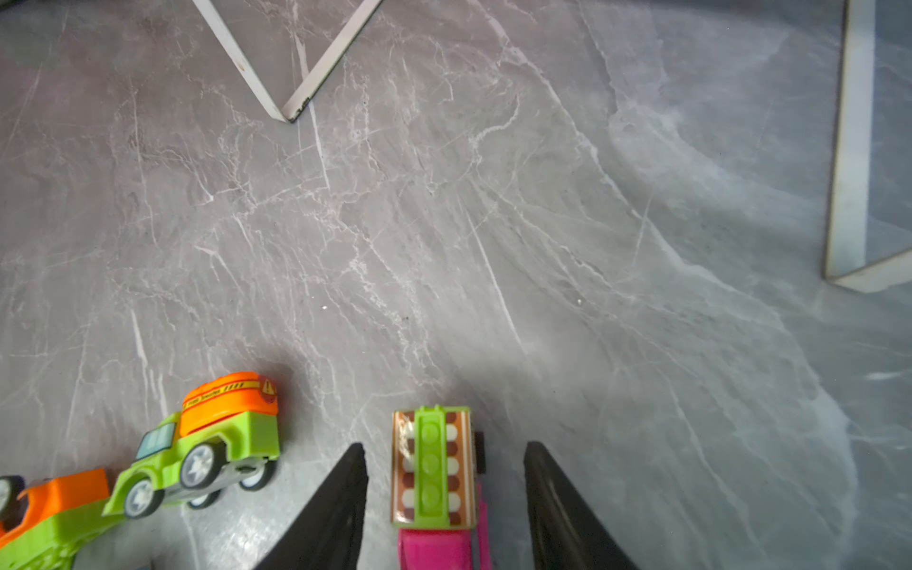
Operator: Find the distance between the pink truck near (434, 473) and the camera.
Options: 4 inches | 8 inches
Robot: 4 inches
